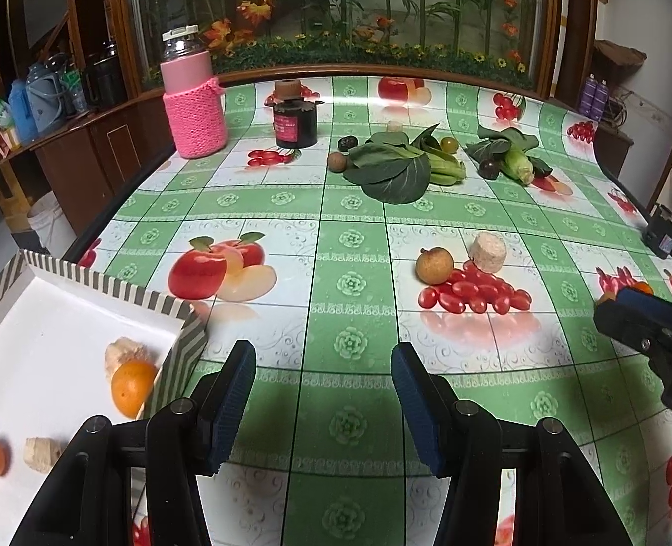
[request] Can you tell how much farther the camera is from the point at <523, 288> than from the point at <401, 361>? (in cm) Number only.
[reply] 11.0
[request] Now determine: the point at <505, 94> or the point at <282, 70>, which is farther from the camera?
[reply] point at <282, 70>
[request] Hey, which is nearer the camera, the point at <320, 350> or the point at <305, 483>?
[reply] point at <305, 483>
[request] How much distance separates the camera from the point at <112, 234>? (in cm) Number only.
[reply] 26.1
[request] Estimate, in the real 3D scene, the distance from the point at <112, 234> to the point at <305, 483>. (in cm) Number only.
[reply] 29.7
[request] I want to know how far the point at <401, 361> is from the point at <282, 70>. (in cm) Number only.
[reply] 115.0
